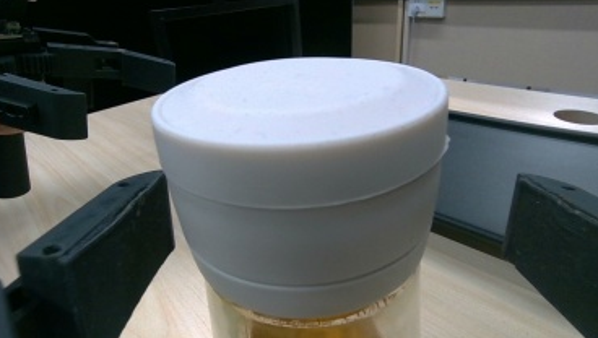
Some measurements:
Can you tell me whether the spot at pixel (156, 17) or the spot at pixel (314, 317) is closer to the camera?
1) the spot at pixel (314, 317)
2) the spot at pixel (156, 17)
1
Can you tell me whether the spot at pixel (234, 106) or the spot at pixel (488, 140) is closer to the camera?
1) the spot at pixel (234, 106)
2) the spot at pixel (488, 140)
1
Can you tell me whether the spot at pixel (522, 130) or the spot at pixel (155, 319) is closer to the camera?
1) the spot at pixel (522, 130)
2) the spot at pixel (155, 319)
2
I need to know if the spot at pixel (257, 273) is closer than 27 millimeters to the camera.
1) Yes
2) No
2
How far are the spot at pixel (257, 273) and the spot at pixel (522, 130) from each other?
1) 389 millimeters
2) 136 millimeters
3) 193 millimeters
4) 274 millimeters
1
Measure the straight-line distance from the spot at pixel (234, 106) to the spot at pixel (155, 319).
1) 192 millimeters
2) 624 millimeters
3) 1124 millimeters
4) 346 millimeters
1
